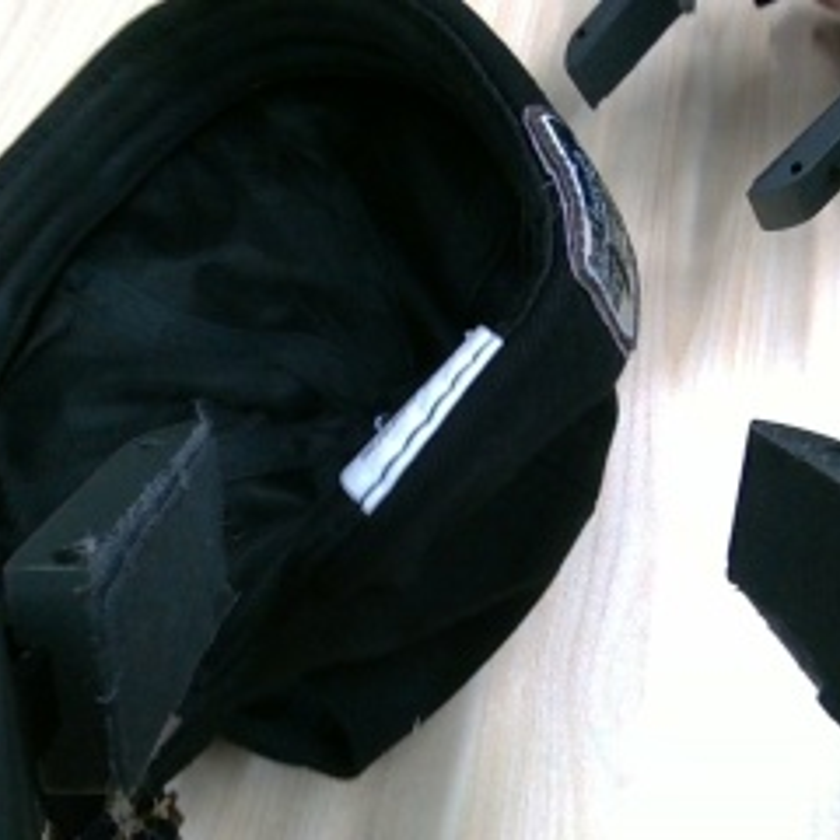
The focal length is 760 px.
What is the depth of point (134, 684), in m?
0.073
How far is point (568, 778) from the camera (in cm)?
18.3
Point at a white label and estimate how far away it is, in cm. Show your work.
Location: (421, 421)
Endpoints: (350, 500), (492, 331)
Size in pixels = sqrt((492 - 350)^2 + (500 - 331)^2) = 221 px
Physical size: about 3.4 cm
Depth = focal length * physical size / size in pixels = 760 * 3.4 / 221 = 11.7 cm
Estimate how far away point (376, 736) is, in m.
0.159
